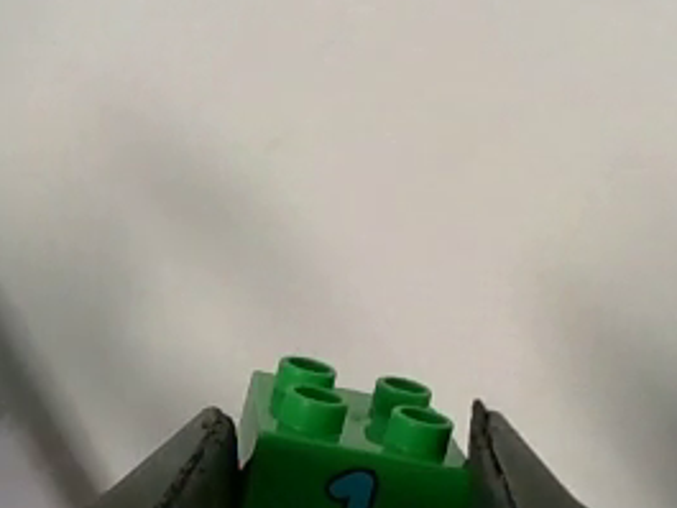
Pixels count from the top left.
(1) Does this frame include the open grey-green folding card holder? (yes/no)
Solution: no
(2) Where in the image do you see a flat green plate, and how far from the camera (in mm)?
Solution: I can't tell, because I don't see any flat green plate.
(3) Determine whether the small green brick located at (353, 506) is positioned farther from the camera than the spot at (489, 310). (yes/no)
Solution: no
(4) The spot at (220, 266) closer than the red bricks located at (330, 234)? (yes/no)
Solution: I don't see any red bricks in this image.
